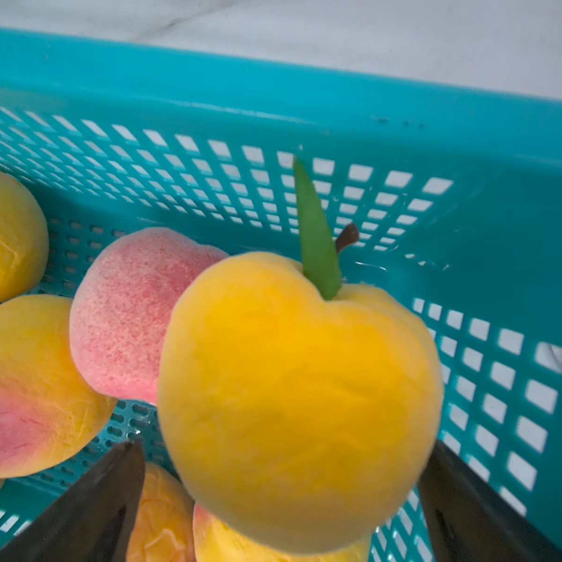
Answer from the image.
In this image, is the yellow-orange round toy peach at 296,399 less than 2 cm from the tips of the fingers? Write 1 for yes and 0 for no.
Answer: 0
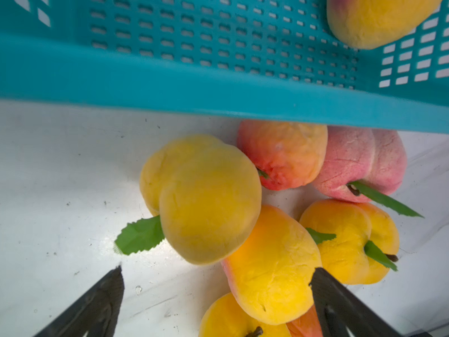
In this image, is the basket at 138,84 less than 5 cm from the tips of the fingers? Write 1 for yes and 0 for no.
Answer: 0
